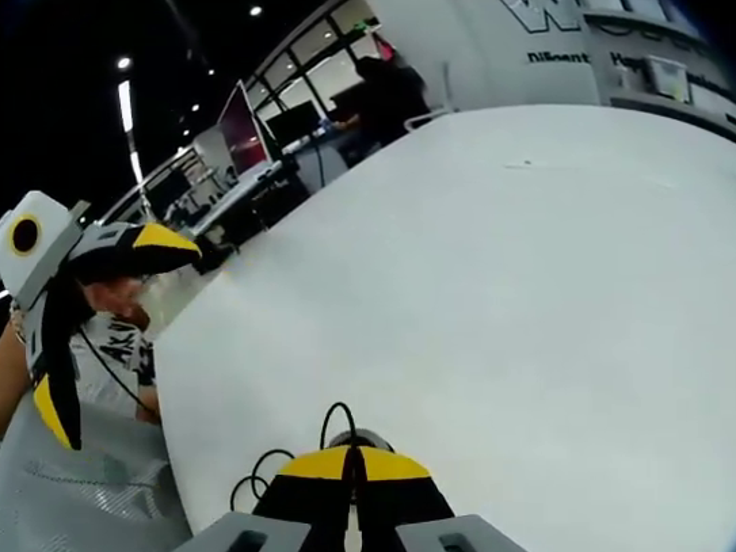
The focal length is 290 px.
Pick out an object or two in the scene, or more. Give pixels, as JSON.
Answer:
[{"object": "black rubber ring", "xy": [328, 423]}]

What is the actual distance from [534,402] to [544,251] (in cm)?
13.6

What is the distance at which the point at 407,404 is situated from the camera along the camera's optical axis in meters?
0.167

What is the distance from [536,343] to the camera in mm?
158

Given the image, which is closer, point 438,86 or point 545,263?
point 545,263

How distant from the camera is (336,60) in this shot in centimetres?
248.3

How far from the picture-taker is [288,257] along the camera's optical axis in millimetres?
429

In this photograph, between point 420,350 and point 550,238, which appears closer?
point 420,350

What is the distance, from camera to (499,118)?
1.940 feet

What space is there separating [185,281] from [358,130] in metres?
2.453

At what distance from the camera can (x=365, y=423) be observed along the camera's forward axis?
16.7 centimetres

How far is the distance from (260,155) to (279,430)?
0.584 m

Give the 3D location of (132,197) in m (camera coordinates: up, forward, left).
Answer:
(1.262, 3.028, 3.404)

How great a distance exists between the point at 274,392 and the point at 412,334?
0.417 feet

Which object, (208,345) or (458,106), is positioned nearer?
(208,345)

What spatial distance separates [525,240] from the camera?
0.769ft

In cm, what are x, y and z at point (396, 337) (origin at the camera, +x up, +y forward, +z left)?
(-4.7, 21.5, -2.2)

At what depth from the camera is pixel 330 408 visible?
0.187 metres
